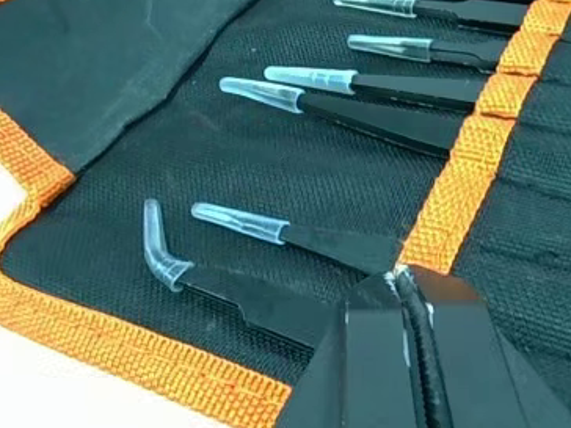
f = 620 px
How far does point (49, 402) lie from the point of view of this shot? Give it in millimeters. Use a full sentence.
In camera coordinates, point (49, 402) has a depth of 112 millimeters.
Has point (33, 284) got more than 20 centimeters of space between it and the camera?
No.
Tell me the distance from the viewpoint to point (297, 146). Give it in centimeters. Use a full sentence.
The distance between the lens and point (297, 146) is 13.9 centimeters.
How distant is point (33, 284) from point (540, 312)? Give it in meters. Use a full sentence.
The segment joining point (540, 312) and point (33, 284) has a length of 0.098 meters.
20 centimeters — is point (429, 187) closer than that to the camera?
Yes.
